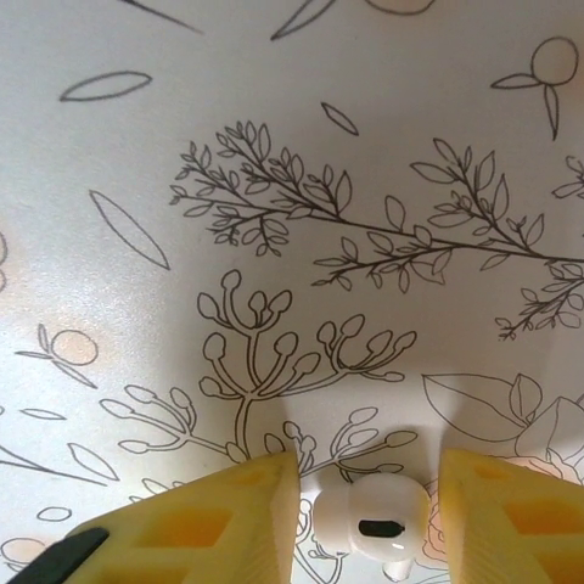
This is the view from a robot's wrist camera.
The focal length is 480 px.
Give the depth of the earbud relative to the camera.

0.093 metres

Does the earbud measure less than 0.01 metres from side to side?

no

